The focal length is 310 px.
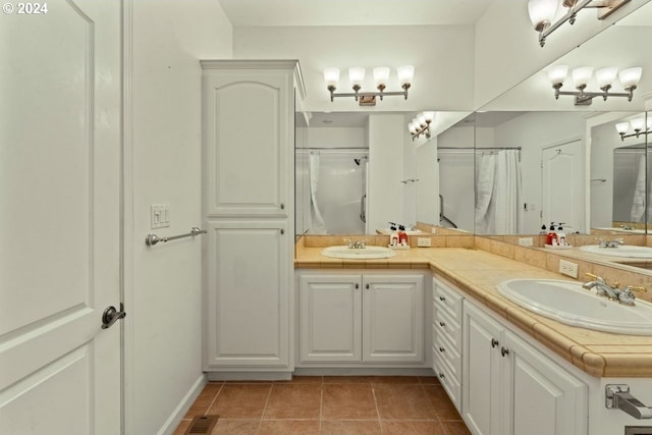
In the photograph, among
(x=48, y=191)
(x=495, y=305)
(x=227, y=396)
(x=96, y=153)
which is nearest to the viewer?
(x=48, y=191)

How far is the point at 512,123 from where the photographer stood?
7.32 ft

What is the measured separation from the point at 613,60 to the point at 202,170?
226cm

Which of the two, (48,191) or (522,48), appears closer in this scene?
(48,191)

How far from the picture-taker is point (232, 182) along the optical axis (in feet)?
6.86

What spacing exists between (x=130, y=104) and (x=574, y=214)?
87.9 inches

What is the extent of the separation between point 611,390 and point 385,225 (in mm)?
1945

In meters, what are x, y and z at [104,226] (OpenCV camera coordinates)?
(-0.76, 0.03, 1.08)

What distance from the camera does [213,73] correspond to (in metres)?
2.08

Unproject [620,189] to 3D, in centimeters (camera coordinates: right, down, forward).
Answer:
(131, -12, 139)

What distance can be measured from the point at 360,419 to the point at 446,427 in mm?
481

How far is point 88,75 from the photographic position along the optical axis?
0.99m

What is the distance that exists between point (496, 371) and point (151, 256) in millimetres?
1618

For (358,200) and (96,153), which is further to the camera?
(358,200)

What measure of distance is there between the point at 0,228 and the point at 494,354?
5.54 ft

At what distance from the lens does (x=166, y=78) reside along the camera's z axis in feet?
5.33

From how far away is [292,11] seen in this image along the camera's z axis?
250 cm

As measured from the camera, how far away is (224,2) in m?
2.40

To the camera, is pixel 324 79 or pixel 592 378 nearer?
pixel 592 378

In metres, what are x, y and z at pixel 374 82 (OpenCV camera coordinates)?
(0.42, -1.17, 2.72)

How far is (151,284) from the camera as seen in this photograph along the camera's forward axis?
4.88 ft

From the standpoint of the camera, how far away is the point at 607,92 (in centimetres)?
146

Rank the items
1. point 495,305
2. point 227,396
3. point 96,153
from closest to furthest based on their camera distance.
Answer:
point 96,153, point 495,305, point 227,396
